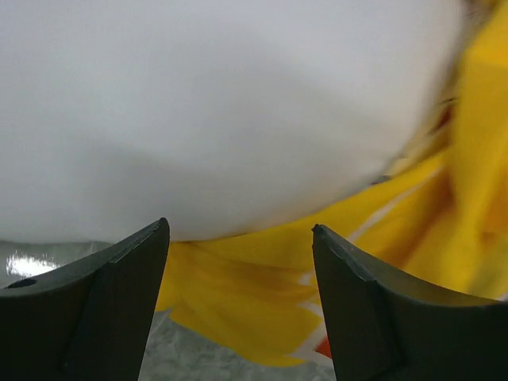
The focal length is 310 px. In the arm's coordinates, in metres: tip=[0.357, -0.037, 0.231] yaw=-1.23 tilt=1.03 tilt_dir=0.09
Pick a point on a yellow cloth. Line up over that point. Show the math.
Yellow cloth: pixel (238, 238)
Going straight down, the gripper lands at: (213, 228)
Offset right in the picture ≈ 0.013 m
Offset up in the picture ≈ -0.006 m
Picture right, in the arm's axes = (cos(yaw), sin(yaw)) = (cos(-1.23), sin(-1.23)) = (0.334, -0.942)
Picture up, in the arm's axes = (-sin(yaw), cos(yaw)) = (0.942, 0.334)
Move = offset right × picture right + offset up × picture up = 0.013 × (0.334, -0.942) + (-0.006) × (0.942, 0.334) = (-0.001, -0.014) m
New position = tip + move = (0.357, -0.037) + (-0.001, -0.014) = (0.356, -0.051) m
Distance to move = √((-0.001)² + (-0.014)²) = 0.014 m
Lined up before the move (within 0.02 m)? 0.014 < 0.02, so yes
